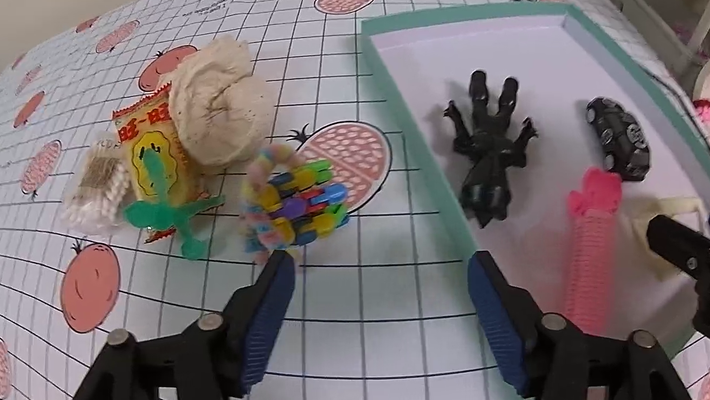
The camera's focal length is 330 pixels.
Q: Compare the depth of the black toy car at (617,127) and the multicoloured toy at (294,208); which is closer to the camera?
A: multicoloured toy
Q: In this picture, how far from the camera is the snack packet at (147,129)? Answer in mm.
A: 166
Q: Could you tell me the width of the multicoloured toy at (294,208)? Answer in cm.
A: 4.9
